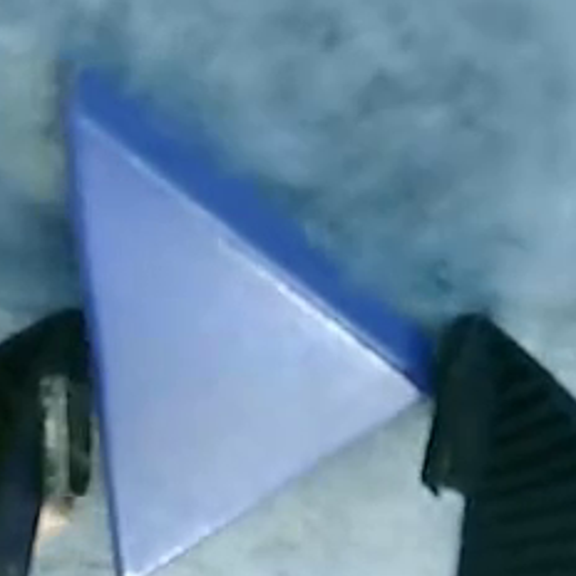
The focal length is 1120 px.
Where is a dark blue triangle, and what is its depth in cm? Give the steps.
Location: (247, 363)
Endpoints: (93, 329), (372, 298)
Size in the image = sqrt((372 - 93)^2 + (329 - 298)^2) = 281 px
Actual size ≈ 2.8 cm
Depth = focal length * actual size / size in the image = 1120 * 2.8 / 281 = 11.2 cm
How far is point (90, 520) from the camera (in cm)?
13.8
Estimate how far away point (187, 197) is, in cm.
10.2
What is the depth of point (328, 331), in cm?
10.8
